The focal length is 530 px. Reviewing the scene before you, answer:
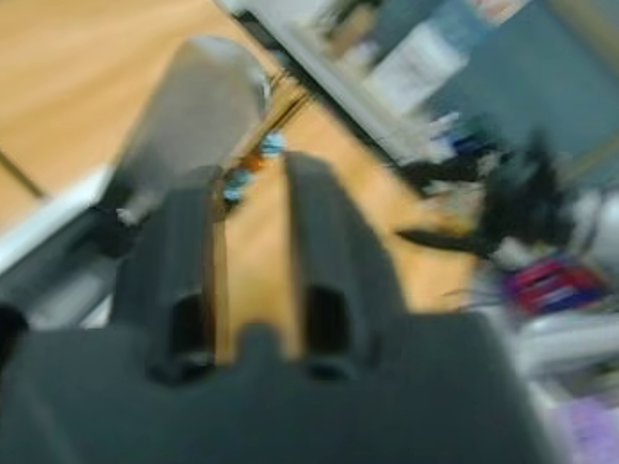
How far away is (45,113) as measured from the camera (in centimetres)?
57.8

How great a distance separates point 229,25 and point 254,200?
1.329 feet

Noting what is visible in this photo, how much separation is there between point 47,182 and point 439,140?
1.871 m

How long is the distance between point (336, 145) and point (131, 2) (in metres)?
0.419

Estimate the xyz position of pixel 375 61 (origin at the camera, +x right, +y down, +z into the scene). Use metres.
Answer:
(0.267, -0.698, 2.196)

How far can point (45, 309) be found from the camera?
0.808 feet

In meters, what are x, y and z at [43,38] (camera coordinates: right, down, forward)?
(-0.340, -0.249, 0.636)

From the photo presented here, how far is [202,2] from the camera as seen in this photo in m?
0.931

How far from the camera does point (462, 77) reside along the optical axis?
89.48 inches

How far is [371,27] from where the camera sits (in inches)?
89.41

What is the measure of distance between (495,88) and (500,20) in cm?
38.2

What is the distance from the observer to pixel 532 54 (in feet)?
7.034

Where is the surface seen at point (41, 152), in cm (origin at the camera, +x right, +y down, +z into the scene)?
(-29.4, -8.7, 55.0)

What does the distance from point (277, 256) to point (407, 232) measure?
0.690 feet

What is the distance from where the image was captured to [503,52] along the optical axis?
2.173 metres

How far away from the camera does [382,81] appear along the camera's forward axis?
6.947ft

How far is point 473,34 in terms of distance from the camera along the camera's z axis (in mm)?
1972

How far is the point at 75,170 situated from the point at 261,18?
74.09 inches
